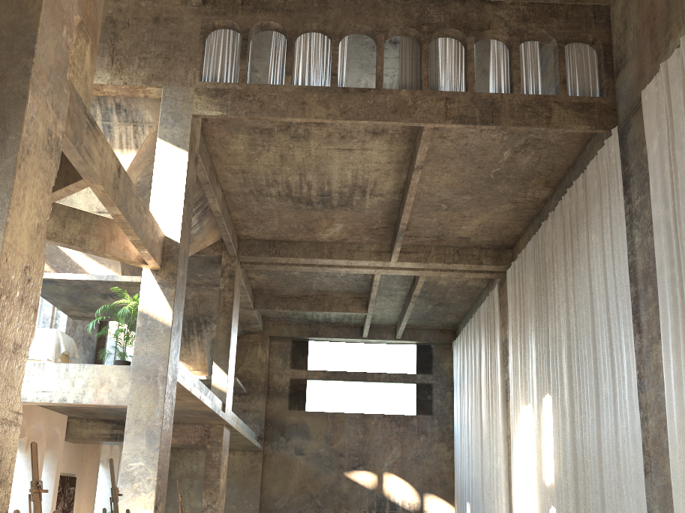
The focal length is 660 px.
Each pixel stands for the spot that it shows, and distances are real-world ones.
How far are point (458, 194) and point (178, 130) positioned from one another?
23.6 ft

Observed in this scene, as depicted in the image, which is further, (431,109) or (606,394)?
(431,109)

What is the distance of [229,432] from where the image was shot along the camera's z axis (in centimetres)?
1877

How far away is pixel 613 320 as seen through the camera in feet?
38.8

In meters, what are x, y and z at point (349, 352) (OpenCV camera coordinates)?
(0.59, 8.44, 57.32)

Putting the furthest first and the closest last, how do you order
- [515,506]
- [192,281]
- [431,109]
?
1. [192,281]
2. [515,506]
3. [431,109]

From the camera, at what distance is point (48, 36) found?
17.1 ft

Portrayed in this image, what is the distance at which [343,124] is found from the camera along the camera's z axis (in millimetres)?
14016

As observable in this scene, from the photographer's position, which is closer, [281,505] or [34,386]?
[34,386]

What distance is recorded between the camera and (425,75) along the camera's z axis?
43.3 ft

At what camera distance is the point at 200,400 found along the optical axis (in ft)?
45.3

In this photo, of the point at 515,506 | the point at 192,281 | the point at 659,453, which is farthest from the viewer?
the point at 192,281

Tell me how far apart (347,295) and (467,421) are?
6383mm

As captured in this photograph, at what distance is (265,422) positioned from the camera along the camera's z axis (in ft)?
88.8

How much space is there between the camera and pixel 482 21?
1366 centimetres

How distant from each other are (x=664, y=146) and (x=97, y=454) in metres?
17.1

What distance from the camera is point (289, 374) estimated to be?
27.8 metres

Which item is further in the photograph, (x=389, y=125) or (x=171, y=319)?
(x=389, y=125)

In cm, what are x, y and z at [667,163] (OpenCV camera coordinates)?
(495, -139, 1038)

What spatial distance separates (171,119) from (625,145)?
837cm

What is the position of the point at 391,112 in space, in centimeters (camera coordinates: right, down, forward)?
(91, -266, 1288)

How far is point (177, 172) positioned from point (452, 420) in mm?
18736

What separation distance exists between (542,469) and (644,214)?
6.64 metres
